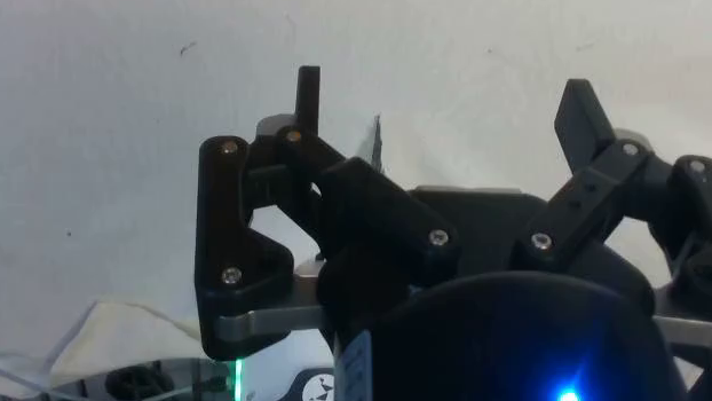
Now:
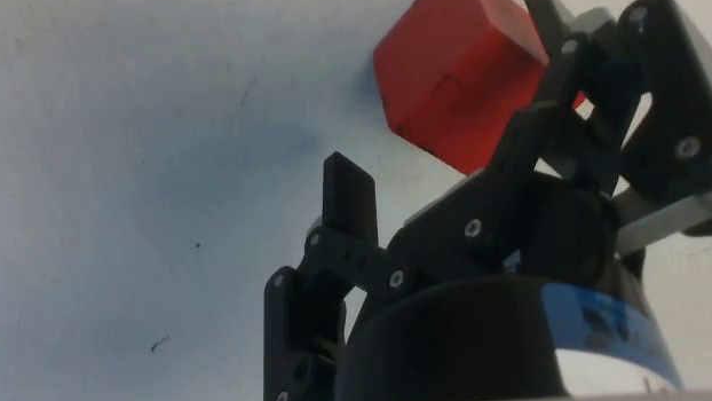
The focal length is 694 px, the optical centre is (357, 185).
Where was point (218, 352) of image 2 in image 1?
[228, 69]
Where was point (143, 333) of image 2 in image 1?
[178, 34]
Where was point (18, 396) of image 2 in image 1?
[67, 81]
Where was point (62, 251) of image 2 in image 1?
out of view
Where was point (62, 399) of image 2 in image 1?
[99, 91]
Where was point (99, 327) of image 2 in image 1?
[147, 19]
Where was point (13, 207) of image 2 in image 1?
out of view
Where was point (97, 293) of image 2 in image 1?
out of view
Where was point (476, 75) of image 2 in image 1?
out of view
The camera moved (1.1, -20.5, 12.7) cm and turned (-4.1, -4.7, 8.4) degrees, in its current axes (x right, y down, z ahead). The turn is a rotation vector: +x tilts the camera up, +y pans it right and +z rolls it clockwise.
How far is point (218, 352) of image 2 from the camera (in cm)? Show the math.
In image 1: (228, 69)
Lens distortion: small
With the camera's turn undone = (228, 69) rotated by (4.1, 4.7, -8.4) degrees = (265, 35)
Parallax in y = 35 - 352 = -317 px
Pixels from centre = 35 - 185 = -150 px
Depth = (focal length * move down - pixels from centre * move ahead) / parallax = (694 * (-20.5) - (-150) * 12.7) / (-317) = (-14227 - (-1905)) / (-317) = -12322 / (-317) = 38.9 cm
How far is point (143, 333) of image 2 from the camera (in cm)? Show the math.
In image 1: (178, 34)
Lens distortion: small
With the camera's turn undone = (178, 34) rotated by (4.1, 4.7, -8.4) degrees = (211, 8)
Parallax in y = 8 - 333 = -325 px
Pixels from centre = 8 - 185 = -177 px
Depth = (focal length * move down - pixels from centre * move ahead) / parallax = (694 * (-20.5) - (-177) * 12.7) / (-325) = (-14227 - (-2247.9)) / (-325) = -11979.1 / (-325) = 36.9 cm
